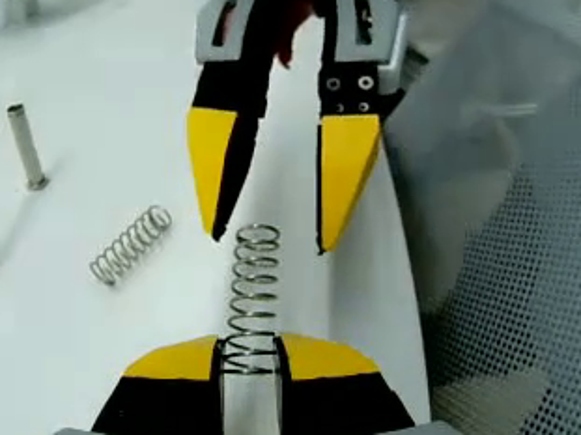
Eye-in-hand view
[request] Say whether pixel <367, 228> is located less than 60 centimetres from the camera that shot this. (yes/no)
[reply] Yes
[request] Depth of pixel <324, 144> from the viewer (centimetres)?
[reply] Its depth is about 13.7 centimetres.
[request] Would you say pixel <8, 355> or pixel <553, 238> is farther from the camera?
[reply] Pixel <553, 238>, it's more distant.
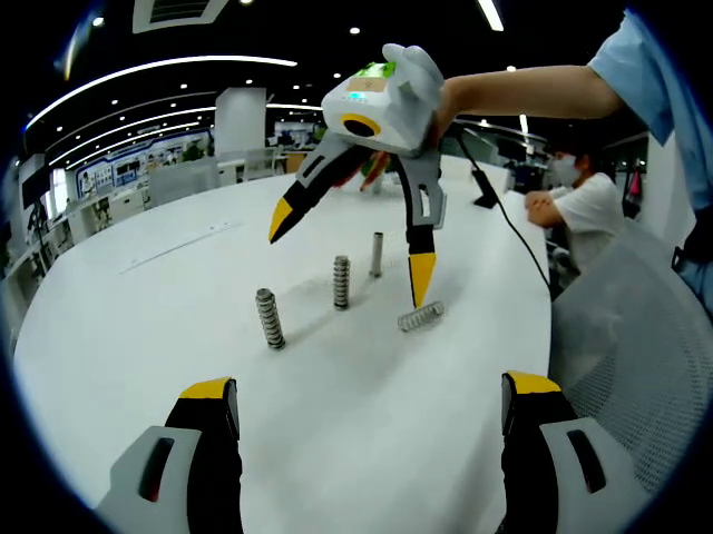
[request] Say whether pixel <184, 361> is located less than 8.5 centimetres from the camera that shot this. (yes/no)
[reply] No
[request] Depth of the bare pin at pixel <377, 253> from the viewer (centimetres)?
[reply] Its depth is about 29.3 centimetres.
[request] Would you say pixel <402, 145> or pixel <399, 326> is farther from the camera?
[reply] Pixel <399, 326>, it's more distant.
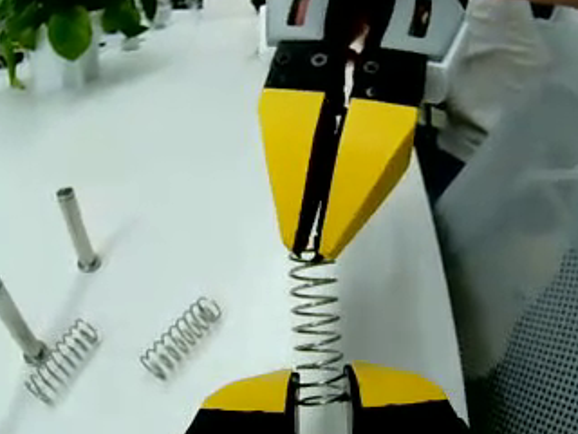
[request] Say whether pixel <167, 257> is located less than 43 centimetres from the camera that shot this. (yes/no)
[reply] Yes
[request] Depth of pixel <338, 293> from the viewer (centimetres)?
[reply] Its depth is about 23.2 centimetres.
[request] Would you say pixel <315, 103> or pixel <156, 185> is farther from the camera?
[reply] Pixel <156, 185>, it's more distant.
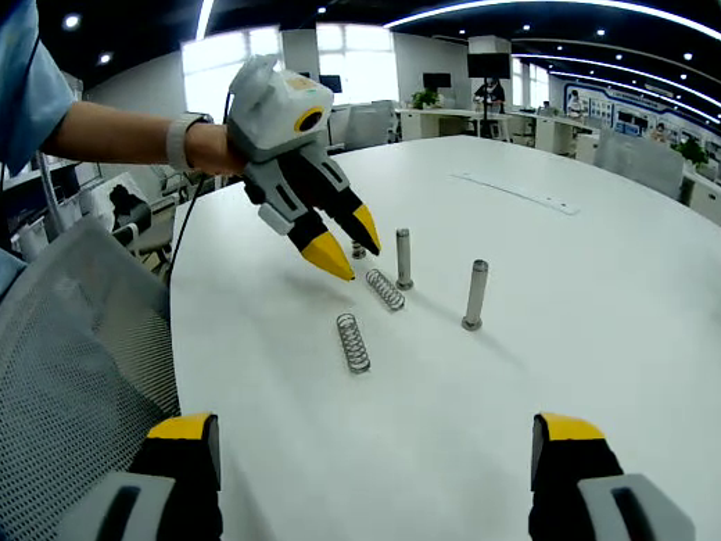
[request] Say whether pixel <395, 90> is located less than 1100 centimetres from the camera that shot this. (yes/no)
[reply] Yes
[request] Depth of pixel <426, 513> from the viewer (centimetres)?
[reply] Its depth is about 11.3 centimetres.
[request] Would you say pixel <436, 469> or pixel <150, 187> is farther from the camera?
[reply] Pixel <150, 187>, it's more distant.
